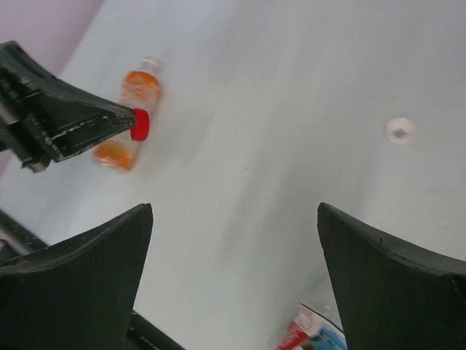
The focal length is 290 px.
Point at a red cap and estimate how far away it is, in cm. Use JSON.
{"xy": [140, 133], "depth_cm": 28.3}
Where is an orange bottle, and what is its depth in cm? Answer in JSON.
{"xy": [141, 89], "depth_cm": 48.3}
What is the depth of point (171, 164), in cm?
47.0
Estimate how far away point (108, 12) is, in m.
0.724
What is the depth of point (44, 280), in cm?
6.6
